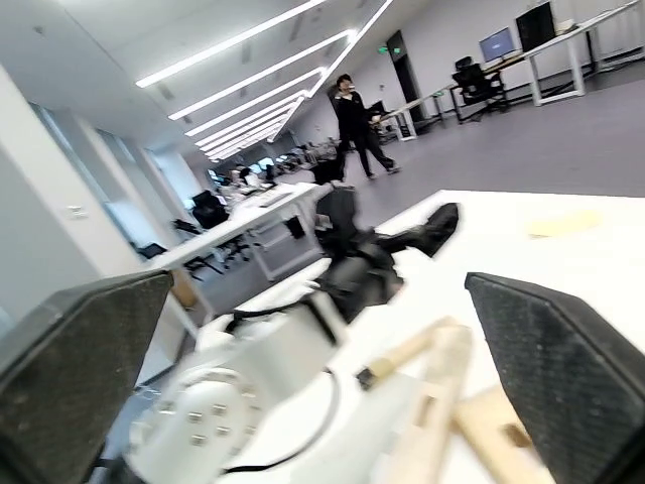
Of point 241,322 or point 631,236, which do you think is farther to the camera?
point 631,236

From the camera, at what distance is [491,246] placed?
1.567ft

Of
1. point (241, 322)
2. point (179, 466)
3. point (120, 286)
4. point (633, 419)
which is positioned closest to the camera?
point (633, 419)

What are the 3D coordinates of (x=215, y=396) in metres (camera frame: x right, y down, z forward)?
(-0.060, 0.078, 0.173)

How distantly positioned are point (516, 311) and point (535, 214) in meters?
0.536

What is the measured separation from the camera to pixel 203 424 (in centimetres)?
17.0

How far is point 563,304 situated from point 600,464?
0.092ft

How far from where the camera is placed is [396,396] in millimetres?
312

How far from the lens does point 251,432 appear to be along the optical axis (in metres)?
0.180

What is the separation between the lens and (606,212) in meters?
0.423

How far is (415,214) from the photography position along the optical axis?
0.754m

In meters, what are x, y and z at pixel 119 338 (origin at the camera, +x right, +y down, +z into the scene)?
(-0.046, 0.018, 0.070)

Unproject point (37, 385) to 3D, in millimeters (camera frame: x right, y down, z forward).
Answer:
(-46, 21, 50)

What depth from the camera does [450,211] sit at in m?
0.243

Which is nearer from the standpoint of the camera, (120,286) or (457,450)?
(120,286)

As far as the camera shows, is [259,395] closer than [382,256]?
Yes

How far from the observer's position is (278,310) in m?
0.207

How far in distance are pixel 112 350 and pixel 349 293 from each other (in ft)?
0.570

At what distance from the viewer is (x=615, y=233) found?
1.238 feet

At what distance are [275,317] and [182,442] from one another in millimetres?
84

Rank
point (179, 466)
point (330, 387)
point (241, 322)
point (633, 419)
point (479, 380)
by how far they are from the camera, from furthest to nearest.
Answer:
point (330, 387) → point (479, 380) → point (241, 322) → point (179, 466) → point (633, 419)

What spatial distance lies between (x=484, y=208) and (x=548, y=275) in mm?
277
